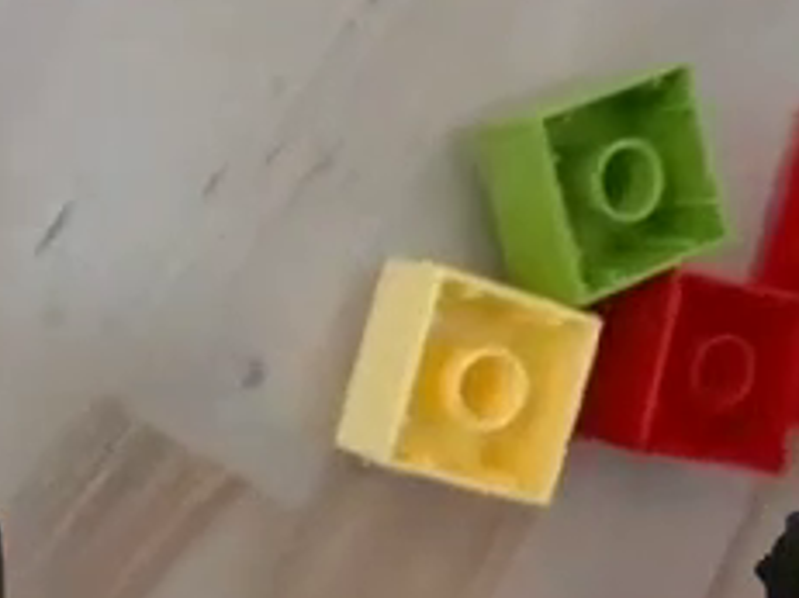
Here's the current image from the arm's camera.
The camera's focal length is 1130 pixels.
**If this image were a map with north pointing up, which of the green block at <600, 184> or the yellow block at <461, 402> would lie further north?**
The green block.

**Which direction, left or right, must x grow across the image so that the green block at <600, 184> gets a smaller x than the yellow block at <461, 402>?**
Left.

